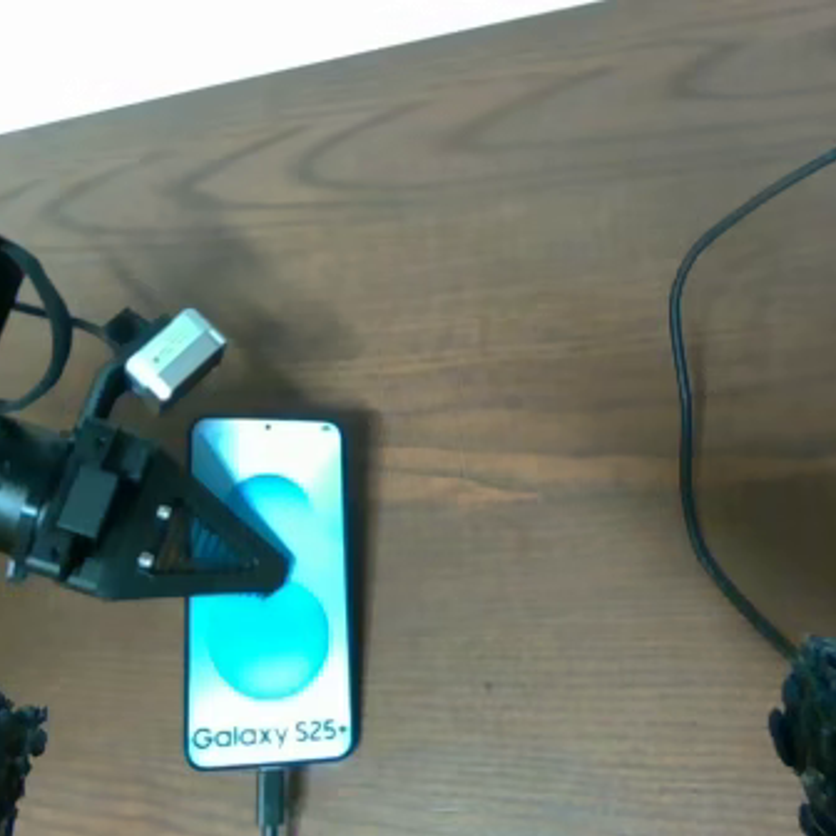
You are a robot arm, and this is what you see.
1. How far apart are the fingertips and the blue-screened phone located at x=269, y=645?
around 27.5 cm
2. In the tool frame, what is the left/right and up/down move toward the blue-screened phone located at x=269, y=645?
left: 4.6 cm, then down: 16.1 cm
